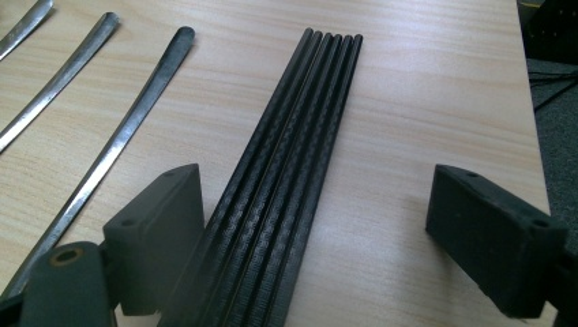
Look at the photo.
From where this photo was taken, how far away is the black chopsticks seen at (286, 169) in cm? Use a full sentence.
Answer:
The black chopsticks seen at (286, 169) lie at roughly 11.1 centimeters from the camera.
Depth of the spot at (306, 71) from the viewer in cm? Use a full sentence.
Answer:
The camera sees the spot at (306, 71) at a depth of 13.7 centimeters.
If I drew a straight line from the spot at (430, 206) to the black chopsticks seen at (286, 169), how long would it be in cm? Use a full sentence.
Answer:
The 3D distance between the spot at (430, 206) and the black chopsticks seen at (286, 169) comes to 5.0 centimeters.
how far away is the spot at (271, 49) from the camera in this shot
Answer in cm. Tell me briefly.
Answer:
The spot at (271, 49) sits 14.6 centimeters from the camera.
Can you tell how far the spot at (445, 83) is from the camera in cm? Use a full sentence.
Answer:
From the viewpoint of this photo, the spot at (445, 83) is 13.4 centimeters away.
I'd like the distance from the camera to the spot at (321, 250). Answer in cm. Tell me briefly.
Answer:
The depth of the spot at (321, 250) is 9.9 centimeters.
What distance is the spot at (440, 195) from the camera at in cm? Use a full sentence.
Answer:
From the viewpoint of this photo, the spot at (440, 195) is 8.2 centimeters away.
Could you estimate how far the spot at (327, 275) is from the camera in cm? Use a full sentence.
Answer:
From the look of it, the spot at (327, 275) is 9.5 centimeters from the camera.
